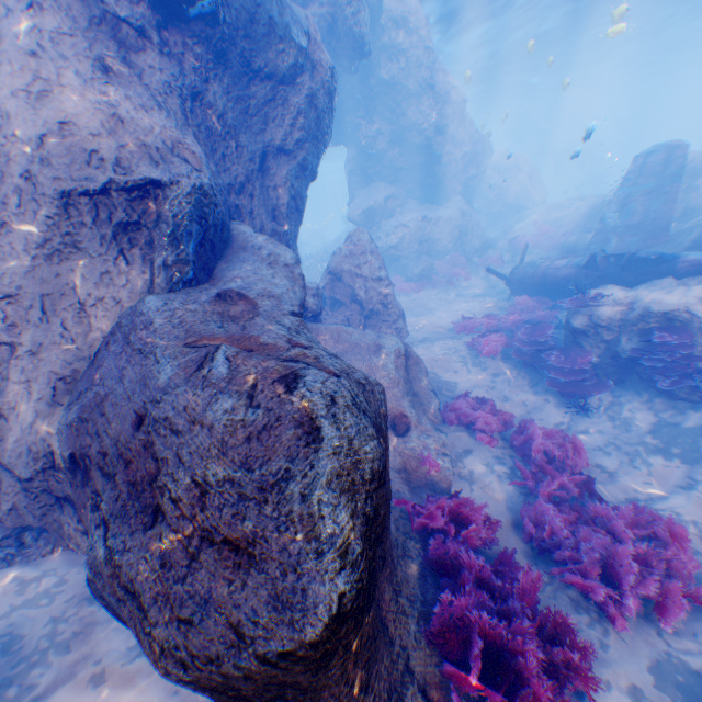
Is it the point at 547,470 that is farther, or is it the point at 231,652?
the point at 547,470

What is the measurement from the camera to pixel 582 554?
15.0 ft

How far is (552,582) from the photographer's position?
14.8 feet

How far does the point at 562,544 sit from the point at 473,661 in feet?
8.20

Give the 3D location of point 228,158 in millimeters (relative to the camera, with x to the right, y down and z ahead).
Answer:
(-2496, -3929, 7164)

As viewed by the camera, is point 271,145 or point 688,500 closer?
point 688,500

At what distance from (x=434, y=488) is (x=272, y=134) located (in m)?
8.33

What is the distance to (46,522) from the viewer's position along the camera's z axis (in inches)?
171

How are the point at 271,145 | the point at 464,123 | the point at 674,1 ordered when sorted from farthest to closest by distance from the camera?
the point at 674,1 > the point at 464,123 > the point at 271,145

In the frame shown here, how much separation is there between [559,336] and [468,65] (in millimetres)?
26517

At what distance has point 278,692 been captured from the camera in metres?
2.01

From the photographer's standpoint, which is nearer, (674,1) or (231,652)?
(231,652)

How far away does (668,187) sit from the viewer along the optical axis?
12328mm

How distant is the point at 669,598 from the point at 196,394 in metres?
5.61

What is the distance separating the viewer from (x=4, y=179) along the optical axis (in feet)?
14.7

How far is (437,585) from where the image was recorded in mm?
3846

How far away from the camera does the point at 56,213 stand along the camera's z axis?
4352mm

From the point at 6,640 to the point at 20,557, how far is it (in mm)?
973

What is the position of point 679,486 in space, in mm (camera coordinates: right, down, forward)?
(5897, 2432, 6301)

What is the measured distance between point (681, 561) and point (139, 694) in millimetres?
6361

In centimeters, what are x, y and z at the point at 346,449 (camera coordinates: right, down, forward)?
(-3, 67, 241)

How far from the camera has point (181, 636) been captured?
6.97ft

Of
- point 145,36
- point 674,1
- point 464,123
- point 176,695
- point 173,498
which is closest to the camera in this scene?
point 173,498
